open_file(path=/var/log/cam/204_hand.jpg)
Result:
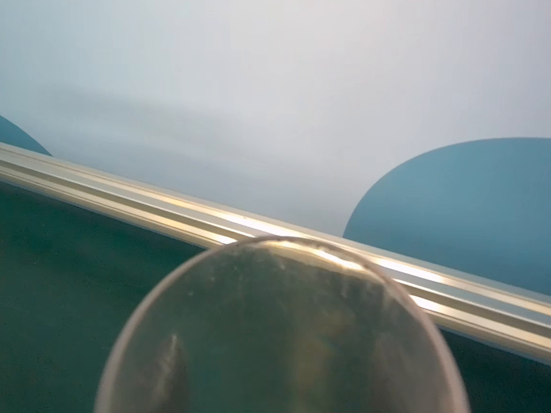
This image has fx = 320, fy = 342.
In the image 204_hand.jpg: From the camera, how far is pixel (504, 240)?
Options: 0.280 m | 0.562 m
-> 0.280 m
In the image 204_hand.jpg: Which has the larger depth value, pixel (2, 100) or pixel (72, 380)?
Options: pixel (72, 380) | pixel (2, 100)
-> pixel (2, 100)
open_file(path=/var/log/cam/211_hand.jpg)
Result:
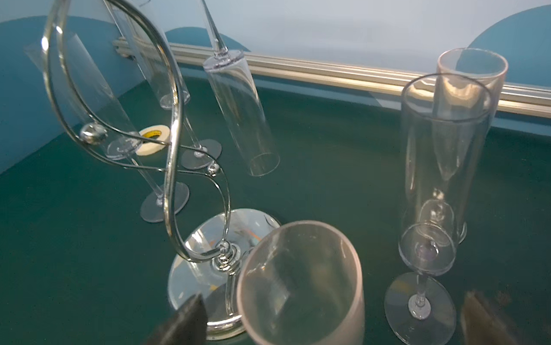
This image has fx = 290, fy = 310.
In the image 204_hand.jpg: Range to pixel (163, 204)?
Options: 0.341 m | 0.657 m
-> 0.341 m
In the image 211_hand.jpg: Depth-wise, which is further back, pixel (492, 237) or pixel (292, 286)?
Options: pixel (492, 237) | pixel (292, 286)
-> pixel (492, 237)
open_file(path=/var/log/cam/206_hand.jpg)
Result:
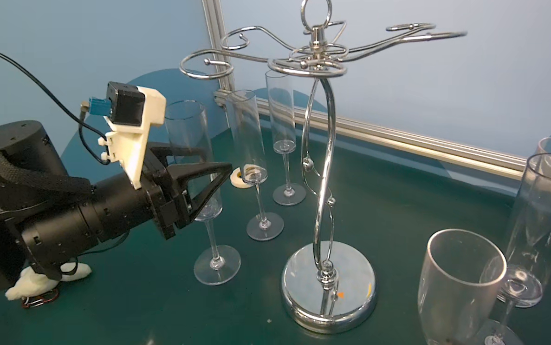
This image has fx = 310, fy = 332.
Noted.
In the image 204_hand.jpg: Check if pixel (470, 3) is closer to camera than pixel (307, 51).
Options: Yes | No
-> Yes
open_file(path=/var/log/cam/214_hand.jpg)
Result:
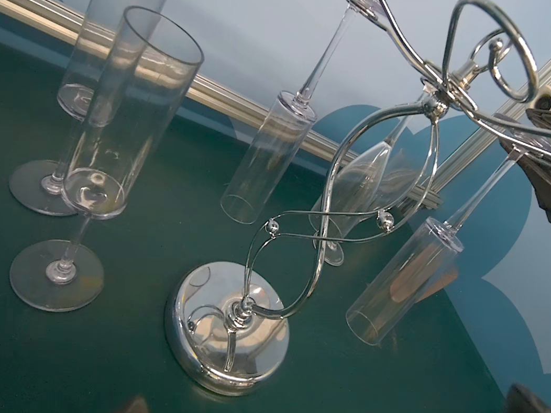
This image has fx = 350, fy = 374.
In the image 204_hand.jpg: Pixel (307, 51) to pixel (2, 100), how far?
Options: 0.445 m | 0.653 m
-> 0.445 m
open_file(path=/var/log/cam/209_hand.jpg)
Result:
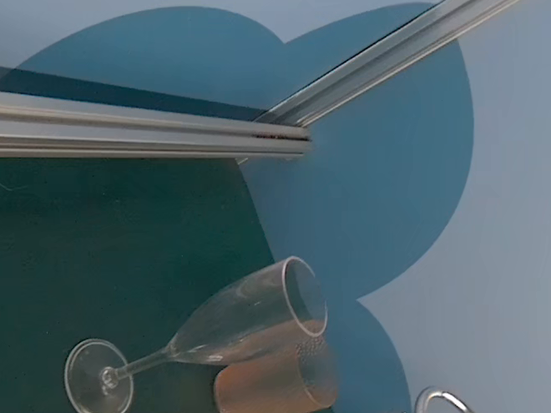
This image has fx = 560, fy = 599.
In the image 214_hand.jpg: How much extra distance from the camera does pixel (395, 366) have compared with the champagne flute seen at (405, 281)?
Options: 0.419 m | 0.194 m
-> 0.194 m
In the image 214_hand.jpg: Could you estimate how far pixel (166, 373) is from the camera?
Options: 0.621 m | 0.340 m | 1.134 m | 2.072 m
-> 0.340 m
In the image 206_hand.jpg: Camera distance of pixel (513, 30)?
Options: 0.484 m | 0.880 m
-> 0.484 m
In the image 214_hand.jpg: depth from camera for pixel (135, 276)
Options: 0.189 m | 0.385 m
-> 0.385 m
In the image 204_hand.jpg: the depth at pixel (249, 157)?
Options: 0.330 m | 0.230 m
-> 0.330 m
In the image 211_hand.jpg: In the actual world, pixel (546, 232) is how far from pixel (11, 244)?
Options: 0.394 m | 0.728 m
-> 0.728 m
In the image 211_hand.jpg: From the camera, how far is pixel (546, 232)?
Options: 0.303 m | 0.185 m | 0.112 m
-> 0.303 m
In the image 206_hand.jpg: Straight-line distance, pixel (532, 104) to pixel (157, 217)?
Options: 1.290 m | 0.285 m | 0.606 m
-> 0.606 m
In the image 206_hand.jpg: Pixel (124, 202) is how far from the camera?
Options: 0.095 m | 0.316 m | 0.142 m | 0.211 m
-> 0.316 m
